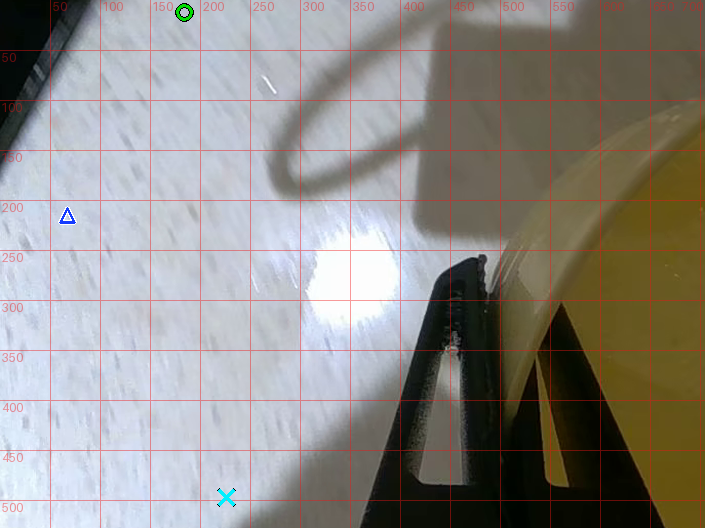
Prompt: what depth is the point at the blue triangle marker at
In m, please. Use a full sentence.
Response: By my estimate, the point at the blue triangle marker is 0.218 meters from the camera.

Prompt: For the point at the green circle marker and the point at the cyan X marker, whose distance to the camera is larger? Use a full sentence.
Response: From the camera's viewpoint, the farther of the point at the green circle marker and the point at the cyan X marker is the point at the cyan X marker.

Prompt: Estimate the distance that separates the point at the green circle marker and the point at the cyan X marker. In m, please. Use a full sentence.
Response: The point at the green circle marker and the point at the cyan X marker are 0.159 meters apart.

